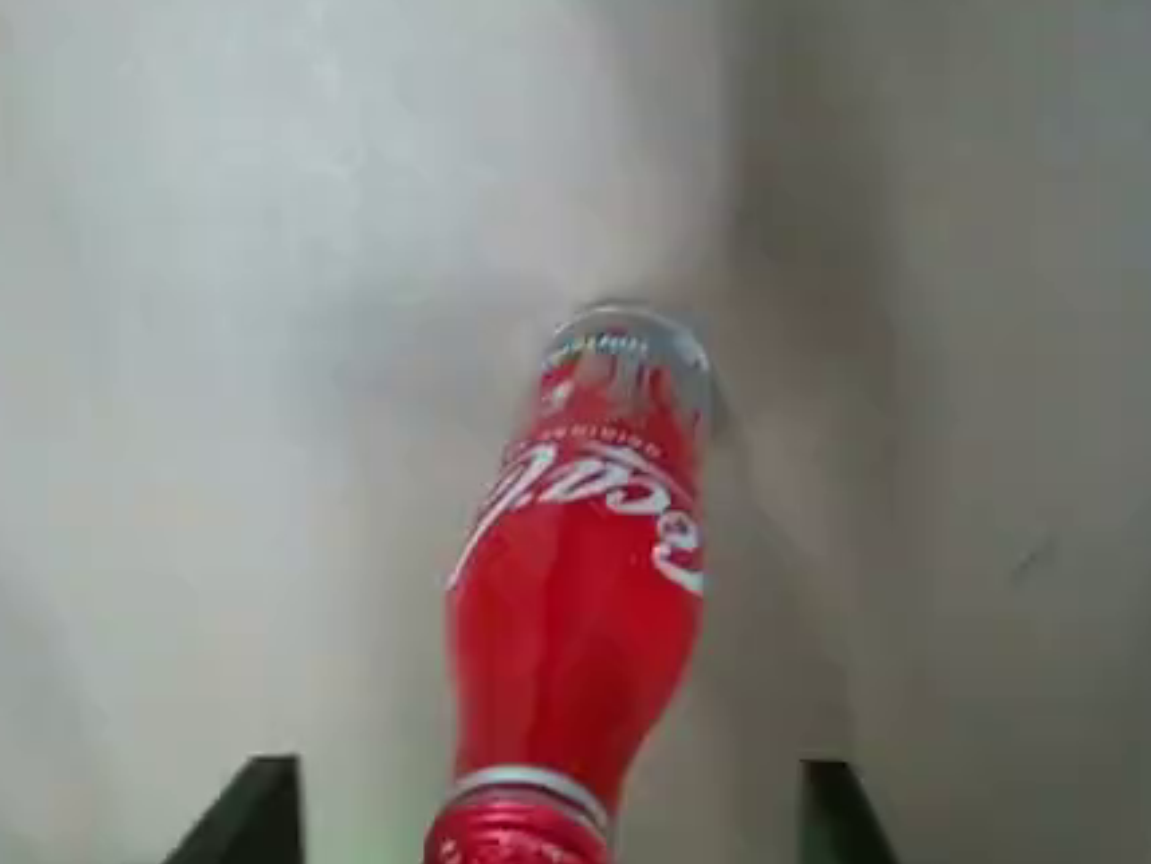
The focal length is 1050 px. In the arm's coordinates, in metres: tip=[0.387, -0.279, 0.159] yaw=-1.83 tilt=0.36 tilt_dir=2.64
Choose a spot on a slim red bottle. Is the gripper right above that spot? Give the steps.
Slim red bottle: at (572, 599)
Going straight down, the gripper lands at: (555, 792)
Error right in the picture ≈ -0.004 m
Error up in the picture ≈ 0.006 m
Picture right, in the arm's axes = (cos(yaw), sin(yaw)) = (cos(-1.83), sin(-1.83)) = (-0.256, -0.967)
Picture up, in the arm's axes = (-sin(yaw), cos(yaw)) = (0.967, -0.256)
Move = error right × picture right + error up × picture up = -0.004 × (-0.256, -0.967) + 0.006 × (0.967, -0.256) = (0.007, 0.002) m
Target = tip + move = (0.387, -0.279) + (0.007, 0.002) = (0.394, -0.277) m
Length of the move = √(0.007² + 0.002²) = 0.007 m
Lined up (within 0.02 m)? 0.007 < 0.02, so yes
